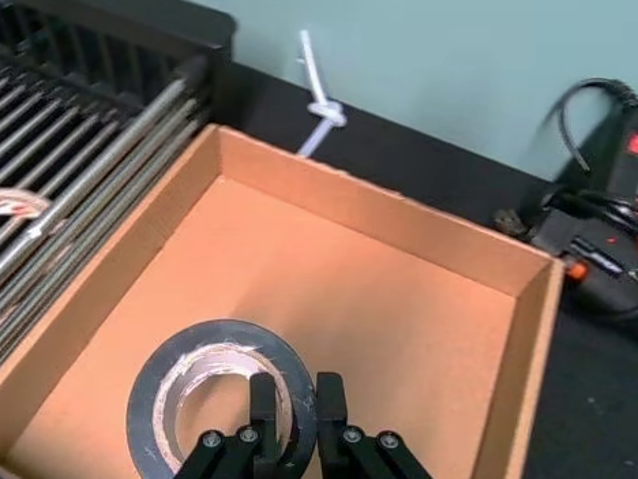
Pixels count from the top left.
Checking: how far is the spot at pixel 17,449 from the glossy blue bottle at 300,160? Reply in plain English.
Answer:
There isn't a glossy blue bottle in this view.
What's the distance from my viewpoint to the silver tape? Reply in plain English.
Answer:
The distance between the camera and the silver tape comes out to 17.4 centimeters.
Give me the range from the camera to the spot at pixel 134,213. Reply in plain English.
Answer:
The depth of the spot at pixel 134,213 is 26.4 centimeters.
I want to know how far the brown box at 356,285 is from the camera. Reply in plain English.
Answer:
The distance from the camera to the brown box at 356,285 is 29.5 centimeters.
